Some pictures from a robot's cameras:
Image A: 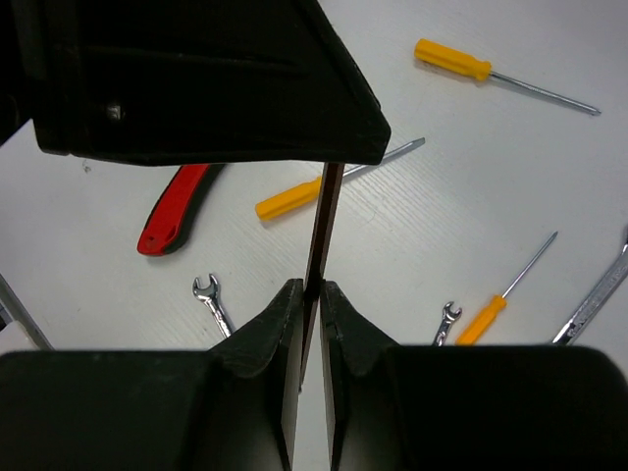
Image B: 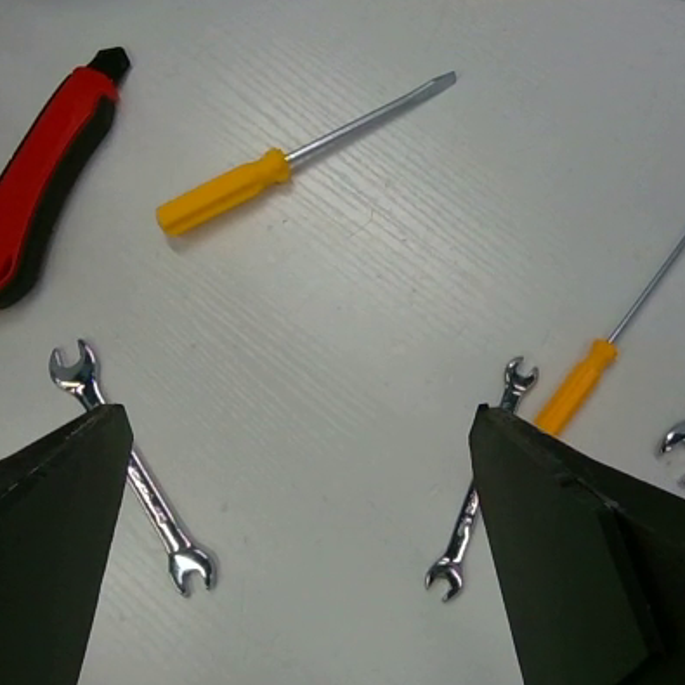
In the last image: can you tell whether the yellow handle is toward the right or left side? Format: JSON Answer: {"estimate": "left"}
